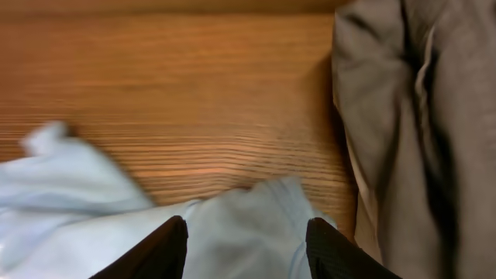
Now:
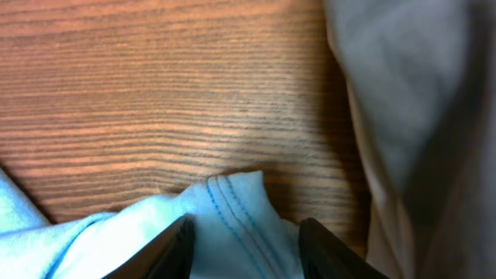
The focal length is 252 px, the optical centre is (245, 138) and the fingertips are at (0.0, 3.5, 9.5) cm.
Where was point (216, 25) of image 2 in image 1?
[260, 85]
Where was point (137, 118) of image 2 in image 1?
[210, 141]
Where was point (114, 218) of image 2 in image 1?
[207, 202]
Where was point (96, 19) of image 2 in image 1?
[180, 76]
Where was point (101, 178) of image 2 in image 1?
[186, 179]
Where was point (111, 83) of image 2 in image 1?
[192, 118]
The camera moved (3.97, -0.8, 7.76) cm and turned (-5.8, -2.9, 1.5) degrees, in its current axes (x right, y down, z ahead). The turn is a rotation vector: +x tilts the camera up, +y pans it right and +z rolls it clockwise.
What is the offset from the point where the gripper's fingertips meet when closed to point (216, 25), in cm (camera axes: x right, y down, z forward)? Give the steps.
In image 1: (260, 85)
Lens distortion: small
Corrected for the turn = (260, 85) rotated by (5.8, 2.9, -1.5) degrees = (272, 57)
Shift in x = 272 - 216 = 56 px
Pixels from centre = 272 - 245 = 27 px
Depth = (focal length * move right - pixels from centre * move ahead) / shift = (252 * 3.97 - 27 * 7.76) / 56 = (1000.44 - 209.52) / 56 = 790.92 / 56 = 14.1 cm
Right of the camera = (x - centre x) * depth / focal length = (216 - 245) * 14.1 / 252 = -1.6 cm
Down from the camera = (y - centre y) * depth / focal length = (25 - 138) * 14.1 / 252 = -6.3 cm
From the fingertips = (right, down, depth) - fingertips = (-1.6, -6.3, 14.1) - (0.0, 3.5, 9.5) = (-1.6, -9.8, 4.6) cm
Would closing now pinch that exact spot? no
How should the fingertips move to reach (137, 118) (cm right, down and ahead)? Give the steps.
In image 1: (210, 141)
Lens distortion: small
Corrected for the turn = (210, 141) rotated by (5.8, 2.9, -1.5) degrees = (223, 116)
Shift in x = 223 - 137 = 86 px
Pixels from centre = 223 - 245 = -22 px
Depth = (focal length * move right - pixels from centre * move ahead) / shift = (252 * 3.97 - (-22) * 7.76) / 86 = (1000.44 - (-170.72)) / 86 = 1171.16 / 86 = 13.6 cm
Right of the camera = (x - centre x) * depth / focal length = (137 - 245) * 13.6 / 252 = -5.8 cm
Down from the camera = (y - centre y) * depth / focal length = (118 - 138) * 13.6 / 252 = -1.1 cm
From the fingertips = (right, down, depth) - fingertips = (-5.8, -1.1, 13.6) - (0.0, 3.5, 9.5) = (-5.8, -4.6, 4.1) cm
Would closing now pinch that exact spot? no
